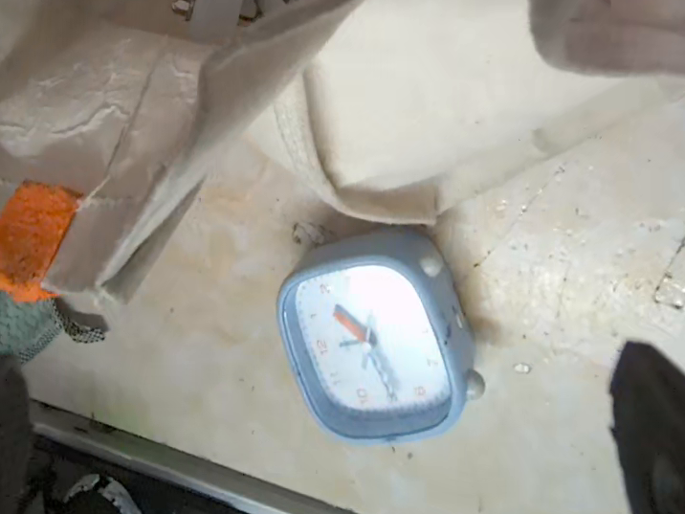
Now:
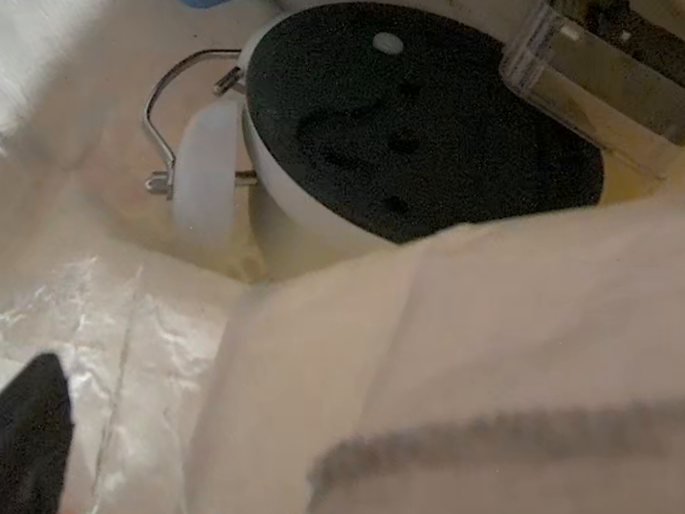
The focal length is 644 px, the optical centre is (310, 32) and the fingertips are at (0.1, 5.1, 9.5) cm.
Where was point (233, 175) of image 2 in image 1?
[238, 14]
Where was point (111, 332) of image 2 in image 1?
[135, 79]
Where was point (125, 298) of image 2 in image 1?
[151, 57]
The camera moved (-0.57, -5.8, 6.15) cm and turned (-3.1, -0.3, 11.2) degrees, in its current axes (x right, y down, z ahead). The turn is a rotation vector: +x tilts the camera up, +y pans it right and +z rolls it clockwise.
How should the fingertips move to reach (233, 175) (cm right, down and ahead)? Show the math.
Same point in image 1: (238, 14)
Lens distortion: small
Corrected for the turn = (238, 14) rotated by (3.1, 0.3, -11.2) degrees = (236, -7)
Shift in y = -7 - 175 = -182 px
Pixels from centre = -7 - 32 = -39 px
Depth = (focal length * move down - pixels from centre * move ahead) / shift = (644 * (-5.8) - (-39) * 6.15) / (-182) = (-3735.2 - (-239.85)) / (-182) = -3495.35 / (-182) = 19.2 cm
Right of the camera ~ -2.3 cm
Down from the camera ~ 4.0 cm
From the fingertips = (right, down, depth) - fingertips = (-2.3, 4.0, 19.2) - (0.1, 5.1, 9.5) = (-2.4, -1.1, 9.7) cm
Would the fingertips close on that exact spot? no
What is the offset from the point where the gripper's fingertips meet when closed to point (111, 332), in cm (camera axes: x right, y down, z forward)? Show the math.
Same point in image 1: (135, 79)
Lens distortion: small
Corrected for the turn = (135, 79) rotated by (3.1, 0.3, -11.2) degrees = (148, 77)
Shift in y = 77 - 332 = -255 px
Pixels from centre = 77 - 32 = 45 px
Depth = (focal length * move down - pixels from centre * move ahead) / shift = (644 * (-5.8) - 45 * 6.15) / (-255) = (-3735.2 - 276.75) / (-255) = -4011.95 / (-255) = 15.7 cm
Right of the camera ~ -4.9 cm
Down from the camera ~ 6.9 cm
From the fingertips = (right, down, depth) - fingertips = (-4.9, 6.9, 15.7) - (0.1, 5.1, 9.5) = (-5.0, 1.8, 6.2) cm
Would the fingertips close on that exact spot? no
